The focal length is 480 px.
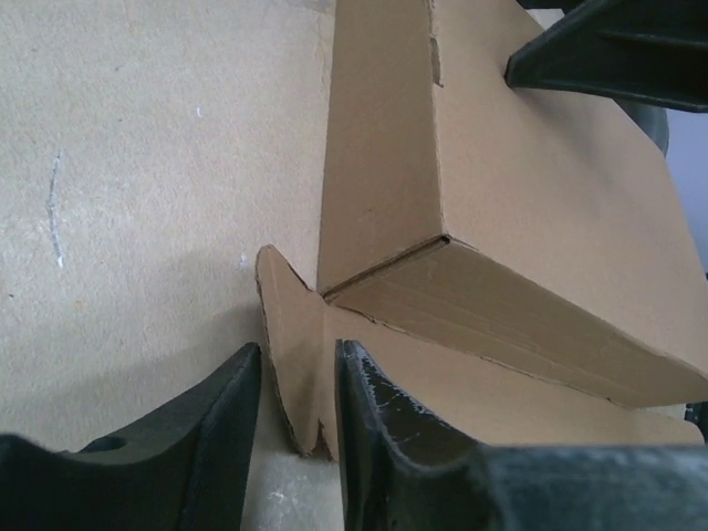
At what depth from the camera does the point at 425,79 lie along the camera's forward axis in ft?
0.558

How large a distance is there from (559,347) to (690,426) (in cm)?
25.8

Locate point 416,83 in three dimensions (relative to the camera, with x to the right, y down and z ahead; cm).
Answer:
(2.2, -6.5, 17.3)

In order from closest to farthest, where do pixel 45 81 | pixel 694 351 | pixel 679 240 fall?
pixel 45 81
pixel 694 351
pixel 679 240

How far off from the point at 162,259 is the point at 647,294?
217 mm

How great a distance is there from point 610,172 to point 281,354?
0.709 ft

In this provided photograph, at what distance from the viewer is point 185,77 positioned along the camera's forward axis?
0.171 m

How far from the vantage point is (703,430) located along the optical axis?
391 mm

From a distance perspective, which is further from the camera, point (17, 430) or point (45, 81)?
point (45, 81)

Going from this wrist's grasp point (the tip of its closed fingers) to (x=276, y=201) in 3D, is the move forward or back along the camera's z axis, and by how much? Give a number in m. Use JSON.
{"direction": "forward", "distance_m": 0.033}

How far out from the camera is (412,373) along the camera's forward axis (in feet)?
0.642

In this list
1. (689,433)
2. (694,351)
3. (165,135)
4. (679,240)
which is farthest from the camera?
(689,433)

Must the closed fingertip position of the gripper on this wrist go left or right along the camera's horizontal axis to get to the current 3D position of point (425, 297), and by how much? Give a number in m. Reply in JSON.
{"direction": "right", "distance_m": 0.041}

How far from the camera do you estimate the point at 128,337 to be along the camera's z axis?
0.422 ft

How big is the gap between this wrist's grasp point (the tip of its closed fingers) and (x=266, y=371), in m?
0.018

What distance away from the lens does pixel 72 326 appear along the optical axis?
4.73 inches

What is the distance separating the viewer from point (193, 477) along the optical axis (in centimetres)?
6.7

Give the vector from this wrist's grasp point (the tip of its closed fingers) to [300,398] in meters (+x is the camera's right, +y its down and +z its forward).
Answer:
(-0.001, 0.017, 0.001)

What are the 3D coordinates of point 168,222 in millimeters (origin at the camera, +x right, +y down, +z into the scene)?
(-59, -14, 148)

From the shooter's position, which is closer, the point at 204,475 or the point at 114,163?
the point at 204,475

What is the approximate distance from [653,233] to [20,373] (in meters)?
0.298

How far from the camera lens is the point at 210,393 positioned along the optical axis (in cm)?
10.1

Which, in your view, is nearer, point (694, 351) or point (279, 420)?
point (279, 420)

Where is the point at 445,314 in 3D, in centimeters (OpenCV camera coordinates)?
(3.4, 1.9, 18.2)

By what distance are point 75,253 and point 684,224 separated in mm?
358

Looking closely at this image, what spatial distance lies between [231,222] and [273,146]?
0.139 ft

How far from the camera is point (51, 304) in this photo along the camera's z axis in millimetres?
118
